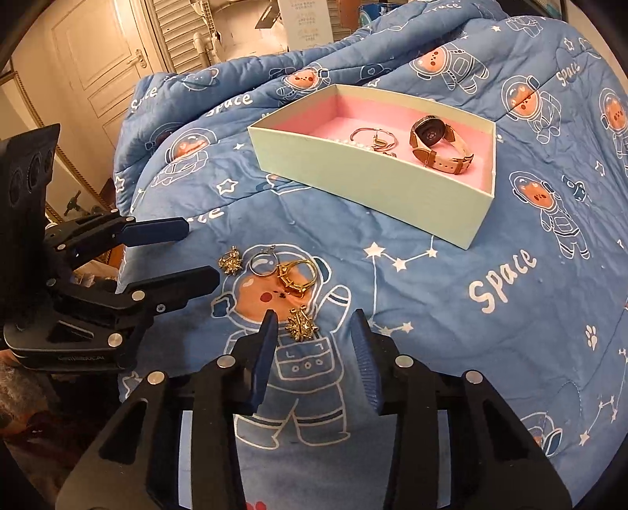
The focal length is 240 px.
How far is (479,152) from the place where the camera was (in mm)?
202

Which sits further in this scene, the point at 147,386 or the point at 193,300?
the point at 193,300

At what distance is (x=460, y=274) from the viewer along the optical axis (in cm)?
13.3

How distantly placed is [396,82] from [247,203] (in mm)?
283

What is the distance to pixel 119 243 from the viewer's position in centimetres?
13.5

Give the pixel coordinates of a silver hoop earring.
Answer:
(262, 264)

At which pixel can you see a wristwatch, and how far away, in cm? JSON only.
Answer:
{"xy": [436, 145], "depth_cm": 22.1}

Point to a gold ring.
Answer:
(296,275)

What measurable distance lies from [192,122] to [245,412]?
35.0 centimetres

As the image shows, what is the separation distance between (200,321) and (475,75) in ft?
1.36

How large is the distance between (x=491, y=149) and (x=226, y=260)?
0.760 feet

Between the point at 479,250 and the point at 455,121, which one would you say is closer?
the point at 479,250

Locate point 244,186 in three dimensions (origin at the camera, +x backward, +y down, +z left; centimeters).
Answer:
(-21.1, -6.2, 6.4)

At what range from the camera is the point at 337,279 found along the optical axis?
14.4cm

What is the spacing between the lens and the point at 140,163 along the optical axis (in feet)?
0.99

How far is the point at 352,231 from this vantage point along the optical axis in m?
0.17

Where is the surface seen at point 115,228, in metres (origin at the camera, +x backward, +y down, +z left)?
(-0.130, -0.018, 0.143)

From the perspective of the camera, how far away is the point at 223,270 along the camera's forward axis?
0.16 meters

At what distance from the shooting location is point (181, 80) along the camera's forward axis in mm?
253

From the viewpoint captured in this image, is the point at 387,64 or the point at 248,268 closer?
the point at 248,268

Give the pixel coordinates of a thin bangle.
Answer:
(372,137)

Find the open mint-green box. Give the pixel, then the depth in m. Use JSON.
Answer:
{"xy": [365, 172], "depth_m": 0.152}
